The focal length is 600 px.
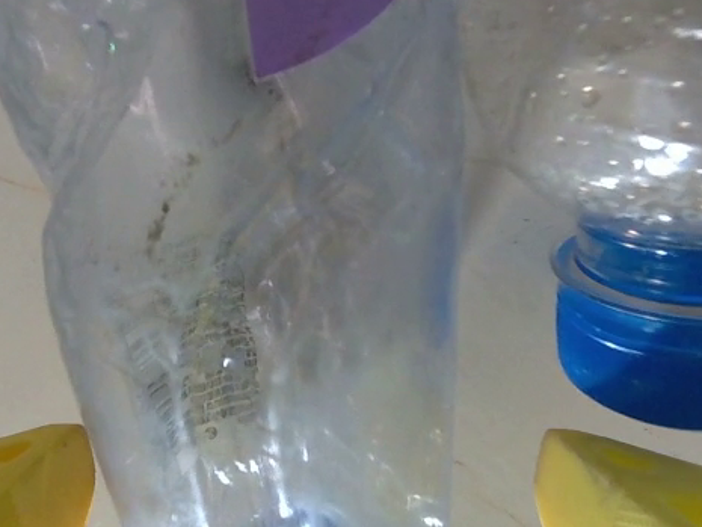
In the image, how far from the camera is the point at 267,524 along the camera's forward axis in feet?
0.298

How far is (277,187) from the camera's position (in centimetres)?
7.7

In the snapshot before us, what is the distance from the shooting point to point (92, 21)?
0.079m

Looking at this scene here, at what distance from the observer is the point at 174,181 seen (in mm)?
75

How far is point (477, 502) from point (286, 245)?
0.272ft

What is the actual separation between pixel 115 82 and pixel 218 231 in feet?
0.081

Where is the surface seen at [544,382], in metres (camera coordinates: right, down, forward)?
(0.038, 0.023, 0.120)

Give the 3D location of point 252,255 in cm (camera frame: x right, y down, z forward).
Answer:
(-1.3, -0.1, 7.9)

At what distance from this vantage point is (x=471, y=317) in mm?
114

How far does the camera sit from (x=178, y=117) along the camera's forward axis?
0.074 metres

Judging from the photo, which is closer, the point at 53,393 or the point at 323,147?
the point at 323,147

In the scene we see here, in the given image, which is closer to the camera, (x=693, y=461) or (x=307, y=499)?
(x=307, y=499)

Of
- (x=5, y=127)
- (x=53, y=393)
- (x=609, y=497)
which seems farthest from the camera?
(x=53, y=393)

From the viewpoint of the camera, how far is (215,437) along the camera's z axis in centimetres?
8.5

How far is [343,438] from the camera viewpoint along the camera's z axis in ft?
0.299

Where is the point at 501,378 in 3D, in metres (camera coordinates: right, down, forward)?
(0.029, 0.022, 0.120)

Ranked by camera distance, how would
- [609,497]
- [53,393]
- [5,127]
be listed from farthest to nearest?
[53,393], [5,127], [609,497]

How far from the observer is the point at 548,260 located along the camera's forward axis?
0.108m

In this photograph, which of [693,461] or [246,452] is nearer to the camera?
[246,452]

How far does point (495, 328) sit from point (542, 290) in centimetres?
1.1

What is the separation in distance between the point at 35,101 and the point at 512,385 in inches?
4.00
